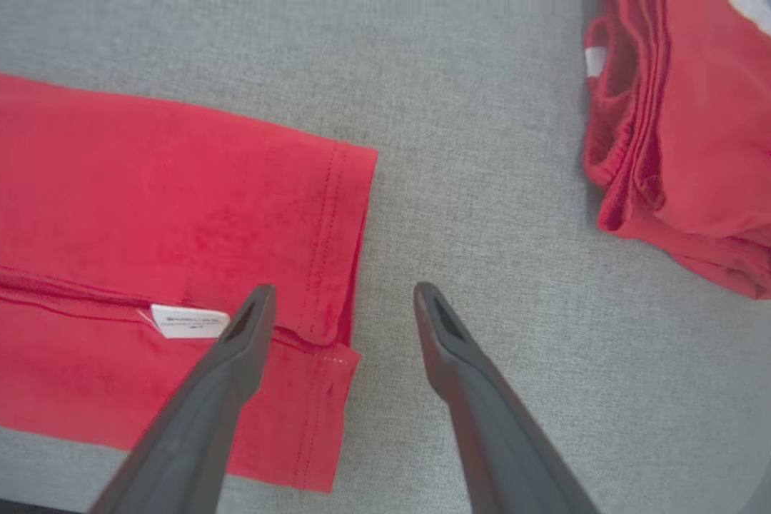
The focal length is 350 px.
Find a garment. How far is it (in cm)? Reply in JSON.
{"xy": [96, 204], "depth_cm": 15.2}
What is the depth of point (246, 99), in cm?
16.1
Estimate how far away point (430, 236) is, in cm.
16.7
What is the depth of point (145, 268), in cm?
15.5
